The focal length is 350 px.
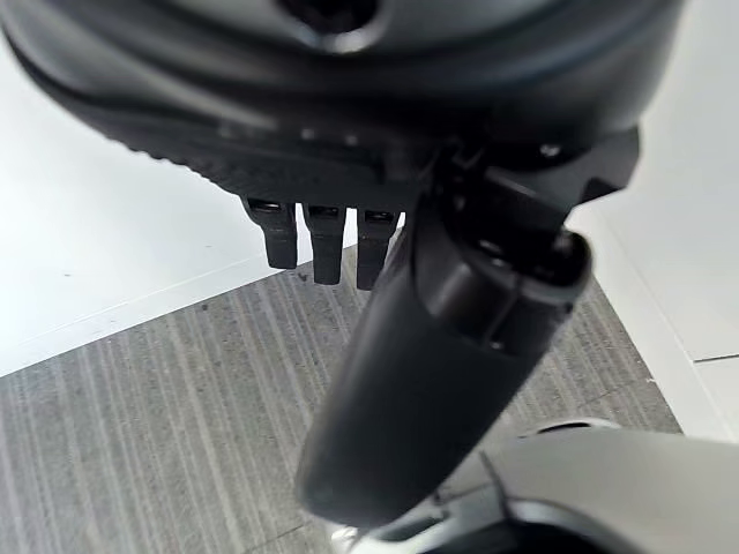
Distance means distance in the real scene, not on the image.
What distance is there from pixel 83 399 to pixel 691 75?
92.1 centimetres

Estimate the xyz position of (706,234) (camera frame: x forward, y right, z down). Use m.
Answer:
(0.439, 0.405, -0.071)

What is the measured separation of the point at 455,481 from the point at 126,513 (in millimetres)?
648

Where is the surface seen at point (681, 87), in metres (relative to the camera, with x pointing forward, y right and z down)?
(0.395, 0.339, -0.234)

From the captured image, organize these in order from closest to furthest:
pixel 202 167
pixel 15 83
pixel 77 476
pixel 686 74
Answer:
pixel 202 167
pixel 15 83
pixel 686 74
pixel 77 476

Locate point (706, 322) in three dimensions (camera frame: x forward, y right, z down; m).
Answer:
(0.487, 0.449, 0.044)

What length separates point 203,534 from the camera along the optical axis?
1.691 feet

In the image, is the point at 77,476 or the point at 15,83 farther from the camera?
the point at 77,476

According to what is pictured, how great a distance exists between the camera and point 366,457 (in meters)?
0.072

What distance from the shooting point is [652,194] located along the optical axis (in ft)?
1.597

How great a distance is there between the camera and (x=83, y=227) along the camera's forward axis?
416mm

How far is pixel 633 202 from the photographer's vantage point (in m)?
0.522

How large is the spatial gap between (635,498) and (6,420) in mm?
793

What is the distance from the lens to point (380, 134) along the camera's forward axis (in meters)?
0.049

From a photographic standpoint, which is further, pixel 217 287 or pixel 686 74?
pixel 217 287

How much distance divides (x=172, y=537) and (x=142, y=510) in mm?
59

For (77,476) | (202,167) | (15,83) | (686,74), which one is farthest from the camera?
(77,476)

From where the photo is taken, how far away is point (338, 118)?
4.7 cm

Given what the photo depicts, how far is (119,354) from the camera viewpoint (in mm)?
565

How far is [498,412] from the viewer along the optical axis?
2.45 inches

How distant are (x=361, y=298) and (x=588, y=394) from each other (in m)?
0.418

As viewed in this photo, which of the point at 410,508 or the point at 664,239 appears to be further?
the point at 664,239

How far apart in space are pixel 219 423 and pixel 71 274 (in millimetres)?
294
